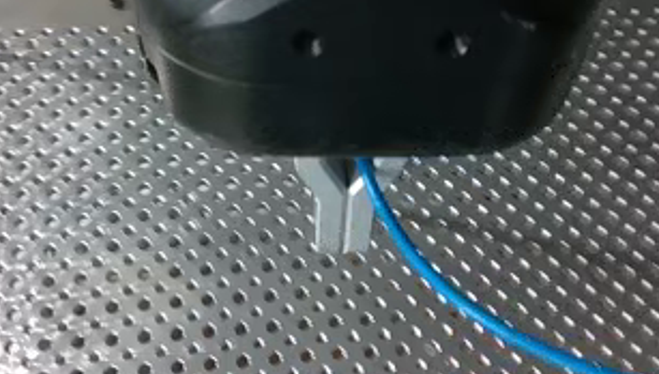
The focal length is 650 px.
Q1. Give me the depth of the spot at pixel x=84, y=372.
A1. 0.388 m.

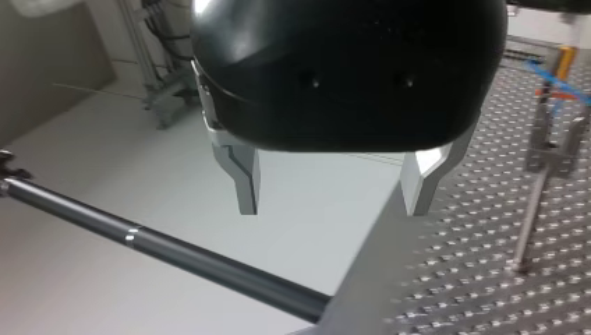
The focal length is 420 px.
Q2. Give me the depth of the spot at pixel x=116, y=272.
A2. 1.385 m.

